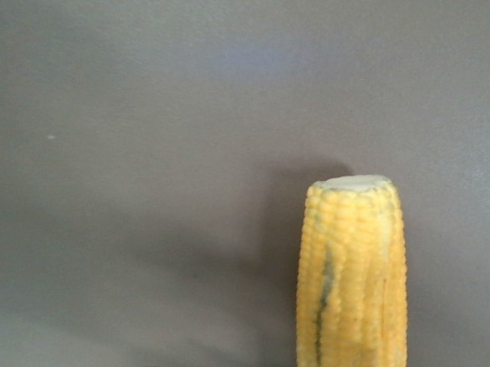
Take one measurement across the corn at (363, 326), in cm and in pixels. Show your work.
Actual size: about 4.4 cm
Edges: (297, 326), (406, 326)
Apparent size = 406 - 297 = 109 px
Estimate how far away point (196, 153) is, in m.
0.160
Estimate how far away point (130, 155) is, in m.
0.157
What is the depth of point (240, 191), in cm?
16.7
